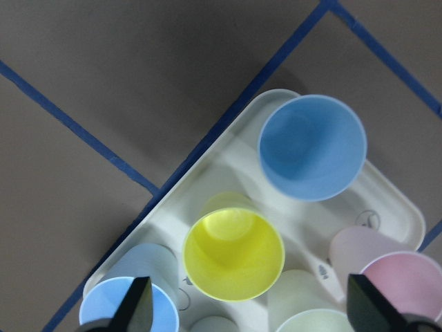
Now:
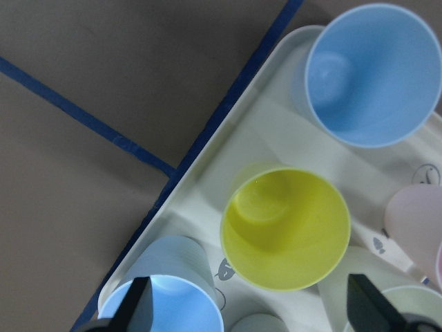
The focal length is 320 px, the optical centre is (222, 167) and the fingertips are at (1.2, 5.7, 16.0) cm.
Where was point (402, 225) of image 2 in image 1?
[339, 259]
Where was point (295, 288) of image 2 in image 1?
[237, 300]
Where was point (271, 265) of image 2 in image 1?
[223, 279]
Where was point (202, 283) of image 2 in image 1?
[166, 287]
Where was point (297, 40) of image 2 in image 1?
[270, 97]
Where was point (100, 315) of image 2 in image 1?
[84, 302]
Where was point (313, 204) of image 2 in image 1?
[264, 235]
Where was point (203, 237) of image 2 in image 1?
[176, 247]
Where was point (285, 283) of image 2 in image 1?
[229, 295]
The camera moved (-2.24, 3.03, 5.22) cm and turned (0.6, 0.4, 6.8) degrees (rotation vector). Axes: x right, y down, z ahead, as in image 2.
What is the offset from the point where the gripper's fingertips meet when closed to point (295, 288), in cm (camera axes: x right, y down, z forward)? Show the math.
Match in image 1: (237, 300)
Lens distortion: small
With the camera's turn undone = (237, 300) rotated by (-0.6, -0.4, -6.8) degrees = (251, 301)
Shift in x = 251 - 295 = -44 px
Pixels from centre = 251 - 222 = 29 px
Depth = (focal length × move right - pixels from centre × move ahead) / shift = (320 × (-2.24) - 29 × 5.22) / (-44) = (-716.8 - 151.38) / (-44) = -868.18 / (-44) = 19.7 cm
Right of the camera = (x - centre x) × depth / focal length = (295 - 222) × 19.7 / 320 = 4.5 cm
Down from the camera = (y - centre y) × depth / focal length = (288 - 167) × 19.7 / 320 = 7.4 cm
Offset = (right, down, depth) - fingertips = (4.5, 7.4, 19.7) - (1.2, 5.7, 16.0) = (3.3, 1.7, 3.7) cm
Would closing now pinch that exact spot? no
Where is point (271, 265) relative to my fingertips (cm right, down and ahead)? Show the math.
Match in image 1: (223, 279)
Lens distortion: small
With the camera's turn undone = (223, 279) rotated by (-0.6, -0.4, -6.8) degrees = (234, 282)
Shift in x = 234 - 271 = -37 px
Pixels from centre = 234 - 222 = 12 px
Depth = (focal length × move right - pixels from centre × move ahead) / shift = (320 × (-2.24) - 12 × 5.22) / (-37) = (-716.8 - 62.64) / (-37) = -779.44 / (-37) = 21.1 cm
Right of the camera = (x - centre x) × depth / focal length = (271 - 222) × 21.1 / 320 = 3.2 cm
Down from the camera = (y - centre y) × depth / focal length = (265 - 167) × 21.1 / 320 = 6.5 cm
Offset = (right, down, depth) - fingertips = (3.2, 6.5, 21.1) - (1.2, 5.7, 16.0) = (2.0, 0.8, 5.1) cm
Would closing now pinch that exact spot? no
